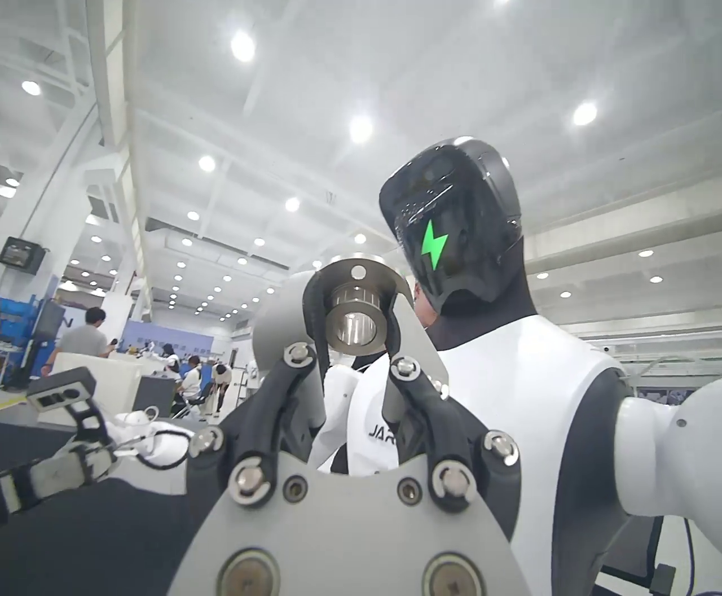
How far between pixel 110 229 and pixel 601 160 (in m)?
10.23

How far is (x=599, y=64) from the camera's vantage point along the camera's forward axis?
3048mm

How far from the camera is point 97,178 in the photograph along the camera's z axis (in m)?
4.88

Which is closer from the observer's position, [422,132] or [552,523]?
[552,523]

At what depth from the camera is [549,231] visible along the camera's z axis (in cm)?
545.3

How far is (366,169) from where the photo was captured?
5257 mm

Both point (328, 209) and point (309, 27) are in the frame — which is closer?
point (309, 27)

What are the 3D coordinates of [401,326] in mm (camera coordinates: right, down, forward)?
(21, 10, 111)

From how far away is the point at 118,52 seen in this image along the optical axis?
3.54 meters

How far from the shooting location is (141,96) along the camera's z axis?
4.26 m

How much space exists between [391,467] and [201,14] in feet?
18.14

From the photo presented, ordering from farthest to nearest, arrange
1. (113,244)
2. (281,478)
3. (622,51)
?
(113,244) > (622,51) > (281,478)

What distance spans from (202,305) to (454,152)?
930.9cm

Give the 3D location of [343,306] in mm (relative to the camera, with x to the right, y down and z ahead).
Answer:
(-4, 2, 128)

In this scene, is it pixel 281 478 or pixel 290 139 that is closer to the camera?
pixel 281 478

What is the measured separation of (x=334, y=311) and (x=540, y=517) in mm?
217

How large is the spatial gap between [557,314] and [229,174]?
338.14 inches

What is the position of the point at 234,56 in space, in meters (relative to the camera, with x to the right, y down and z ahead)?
(-1.738, -3.640, 3.771)

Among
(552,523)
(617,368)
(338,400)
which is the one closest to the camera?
(552,523)

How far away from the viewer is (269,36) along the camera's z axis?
355.7 cm

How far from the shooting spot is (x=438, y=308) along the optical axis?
38.9 cm

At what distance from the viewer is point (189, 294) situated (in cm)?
814.2

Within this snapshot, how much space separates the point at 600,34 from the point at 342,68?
3.35 meters
